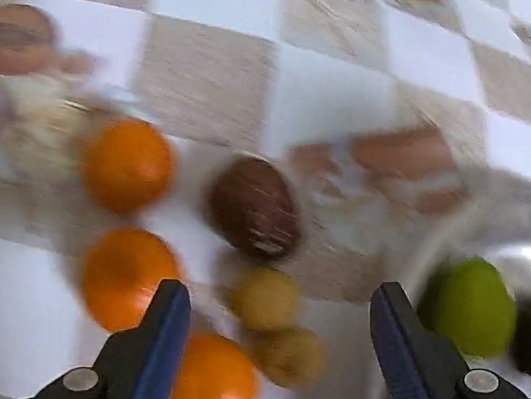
**Question:** Grasp planning: width of the dark brown fruit at [252, 211]?
**Answer:** 1.6 inches.

**Question:** ok so the green fruit at [476, 310] and the orange at [214, 392], which one is further away from the camera in this shot
**Answer:** The green fruit.

**Question:** From the green fruit at [476, 310], how far is the orange at [214, 392]?
**Answer:** 4.6 inches.

